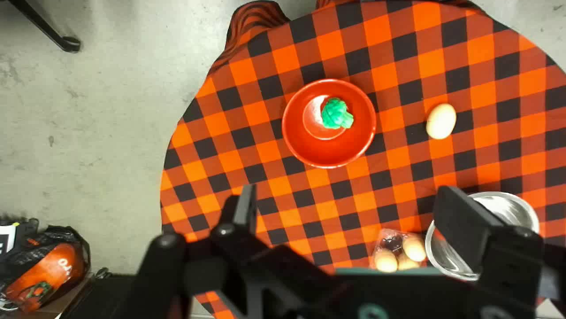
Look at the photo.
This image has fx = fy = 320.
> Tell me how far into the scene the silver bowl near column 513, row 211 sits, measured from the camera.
618 millimetres
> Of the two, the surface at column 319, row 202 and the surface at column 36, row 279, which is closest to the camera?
the surface at column 319, row 202
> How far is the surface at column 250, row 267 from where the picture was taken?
96 millimetres
